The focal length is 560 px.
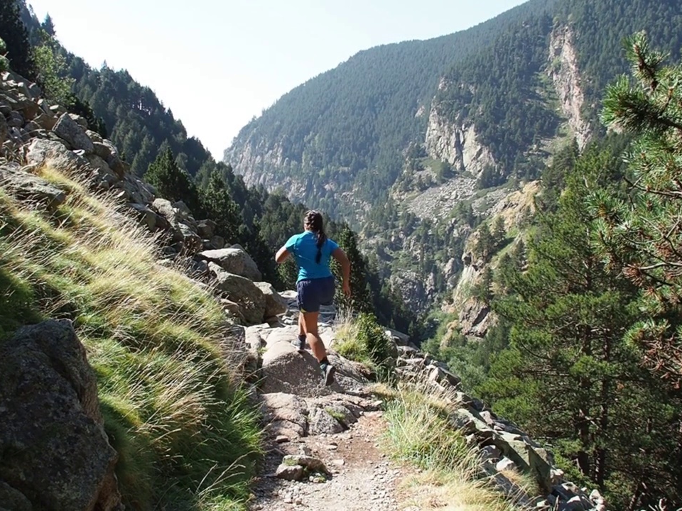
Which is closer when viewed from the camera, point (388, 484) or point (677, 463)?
point (388, 484)

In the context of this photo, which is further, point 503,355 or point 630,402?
point 503,355

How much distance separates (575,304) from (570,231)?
7.57 ft

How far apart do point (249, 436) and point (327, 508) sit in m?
1.02

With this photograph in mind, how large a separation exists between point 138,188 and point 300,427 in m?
10.4

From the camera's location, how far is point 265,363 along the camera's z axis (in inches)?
274

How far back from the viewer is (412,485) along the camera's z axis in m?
4.88

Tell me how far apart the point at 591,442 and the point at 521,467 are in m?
12.4

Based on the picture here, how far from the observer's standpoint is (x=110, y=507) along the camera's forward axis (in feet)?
10.1

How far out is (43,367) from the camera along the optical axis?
307 cm

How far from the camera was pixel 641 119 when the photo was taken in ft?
16.1

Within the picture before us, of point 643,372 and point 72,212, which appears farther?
point 643,372

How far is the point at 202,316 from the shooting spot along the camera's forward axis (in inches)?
254

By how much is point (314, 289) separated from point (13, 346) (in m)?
4.03

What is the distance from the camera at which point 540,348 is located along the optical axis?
58.7ft

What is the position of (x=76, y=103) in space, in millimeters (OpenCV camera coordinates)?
(-16799, -9666, 34462)

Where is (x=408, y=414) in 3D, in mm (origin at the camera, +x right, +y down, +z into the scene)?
(741, 1757, 6165)

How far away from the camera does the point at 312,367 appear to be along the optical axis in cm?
720

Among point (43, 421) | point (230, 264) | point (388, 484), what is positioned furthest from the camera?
point (230, 264)

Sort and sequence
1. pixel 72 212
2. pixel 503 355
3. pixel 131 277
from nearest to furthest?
pixel 131 277 → pixel 72 212 → pixel 503 355

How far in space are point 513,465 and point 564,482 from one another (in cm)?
340

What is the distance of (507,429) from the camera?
10.5 meters

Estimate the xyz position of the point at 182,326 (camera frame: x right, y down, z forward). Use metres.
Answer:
(-1.68, 0.75, 5.79)
